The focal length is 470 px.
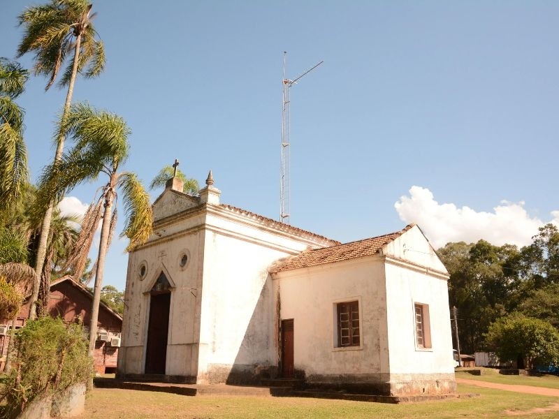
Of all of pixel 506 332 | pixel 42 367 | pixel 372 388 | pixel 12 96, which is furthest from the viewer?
pixel 506 332

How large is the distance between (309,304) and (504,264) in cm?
3833

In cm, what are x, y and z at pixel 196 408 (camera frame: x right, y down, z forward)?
(-173, 418, 979)

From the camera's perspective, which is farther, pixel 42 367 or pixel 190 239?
pixel 190 239

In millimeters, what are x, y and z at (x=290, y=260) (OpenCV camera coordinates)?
(411, 1950, 17750)

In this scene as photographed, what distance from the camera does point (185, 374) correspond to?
14484 millimetres

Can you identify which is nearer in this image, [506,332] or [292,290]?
[292,290]

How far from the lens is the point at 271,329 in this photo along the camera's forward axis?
54.6ft

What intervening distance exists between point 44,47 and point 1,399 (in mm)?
13547

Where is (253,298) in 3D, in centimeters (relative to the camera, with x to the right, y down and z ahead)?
(-89, 312, 1639)

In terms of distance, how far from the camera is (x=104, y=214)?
1280 cm

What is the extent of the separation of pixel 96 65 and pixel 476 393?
18.4 m

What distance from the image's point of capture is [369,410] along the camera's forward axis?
10.3 meters

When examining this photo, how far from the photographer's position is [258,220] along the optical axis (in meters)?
17.0

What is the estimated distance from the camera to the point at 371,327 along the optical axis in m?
13.8

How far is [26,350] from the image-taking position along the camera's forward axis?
25.1 feet

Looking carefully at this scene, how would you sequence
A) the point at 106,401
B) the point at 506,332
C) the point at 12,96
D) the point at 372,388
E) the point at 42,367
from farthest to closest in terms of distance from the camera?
the point at 506,332 > the point at 12,96 > the point at 372,388 > the point at 106,401 > the point at 42,367

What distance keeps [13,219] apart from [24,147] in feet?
17.6

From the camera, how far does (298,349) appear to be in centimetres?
1558

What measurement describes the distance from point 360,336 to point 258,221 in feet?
18.2

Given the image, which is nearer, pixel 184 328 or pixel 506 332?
pixel 184 328

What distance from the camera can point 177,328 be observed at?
15453 mm

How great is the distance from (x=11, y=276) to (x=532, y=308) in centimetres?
3785
